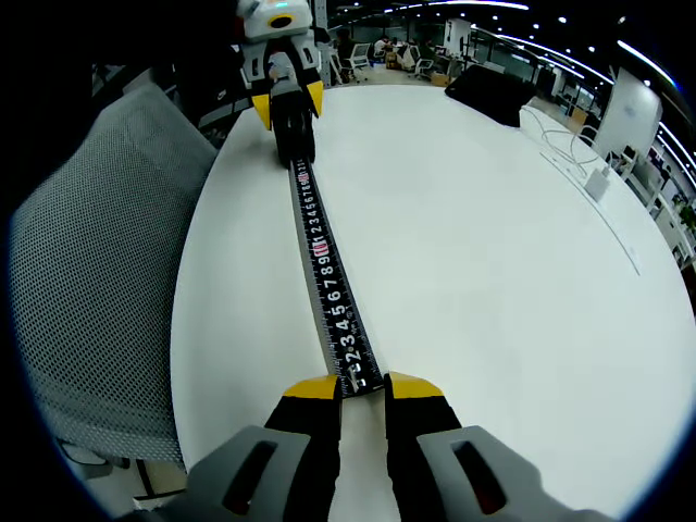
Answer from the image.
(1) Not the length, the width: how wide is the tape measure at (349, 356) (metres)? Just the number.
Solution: 0.026
